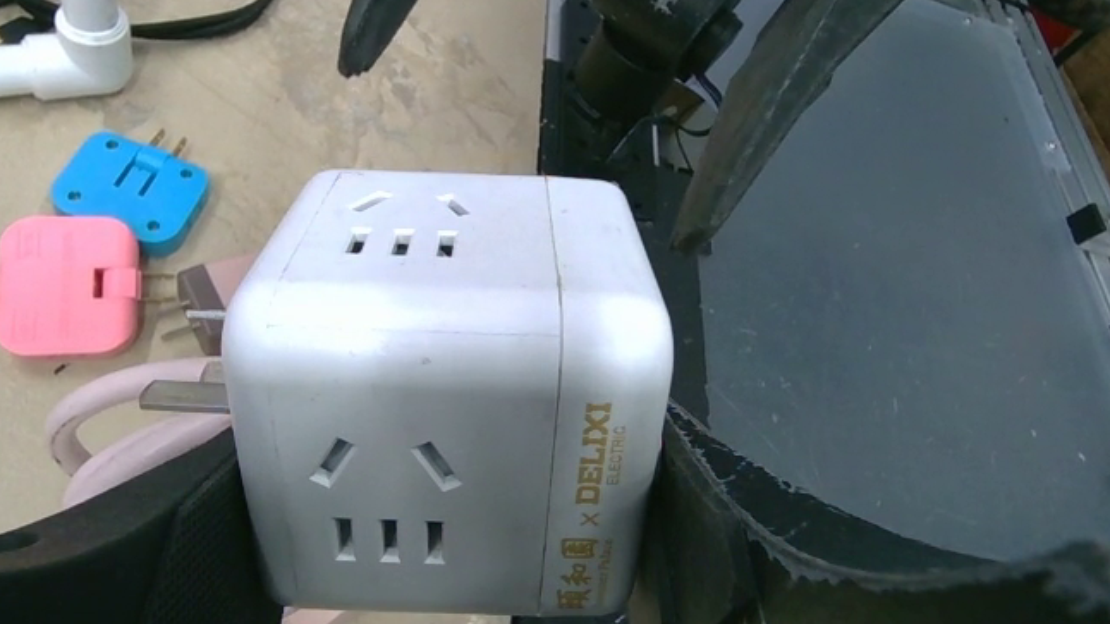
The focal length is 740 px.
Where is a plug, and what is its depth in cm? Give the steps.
Location: (128, 181)
Edges: (76, 153), (198, 214)
Size in the image = sqrt((198 - 76)^2 + (214 - 153)^2) = 136 px
Real size ≈ 6.8 cm
Distance from the camera = focal length * real size / size in the image = 740 * 6.8 / 136 = 37.0 cm
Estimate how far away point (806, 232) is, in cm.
54.3
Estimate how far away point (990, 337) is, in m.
0.557
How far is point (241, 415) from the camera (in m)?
0.093
